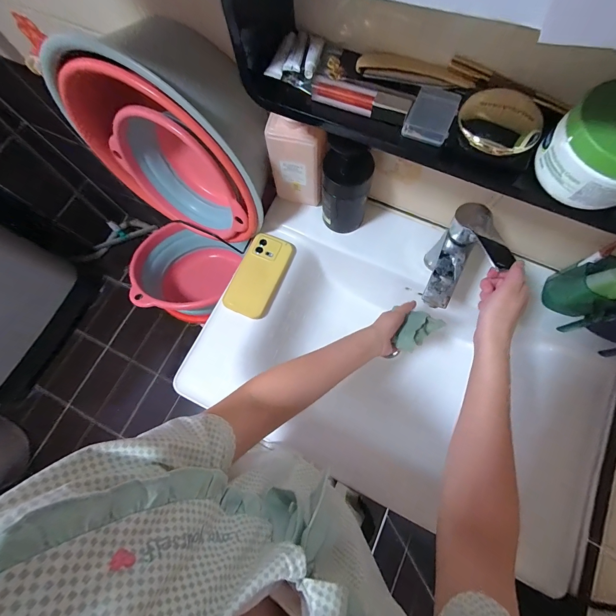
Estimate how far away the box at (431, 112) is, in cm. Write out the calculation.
Edge pixels: (440, 88), (422, 142)
Real size parallel to the image plane: about 6.1 cm
Apparent size = sqrt((440 - 422)^2 + (142 - 88)^2) = 57 px
Focal length: about 290 px
Depth = focal length * real size / apparent size = 290 * 6.1 / 57 = 31.0 cm
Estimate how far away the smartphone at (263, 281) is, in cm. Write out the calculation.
Edge pixels: (278, 237), (240, 314)
Real size parallel to the image plane: about 16.9 cm
Apparent size = sqrt((278 - 240)^2 + (314 - 237)^2) = 86 px
Depth = focal length * real size / apparent size = 290 * 16.9 / 86 = 57.0 cm
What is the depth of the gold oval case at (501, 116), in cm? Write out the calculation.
Edge pixels: (457, 122), (543, 122)
Real size parallel to the image plane: about 8.5 cm
Apparent size = 543 - 457 = 86 px
Depth = focal length * real size / apparent size = 290 * 8.5 / 86 = 28.7 cm
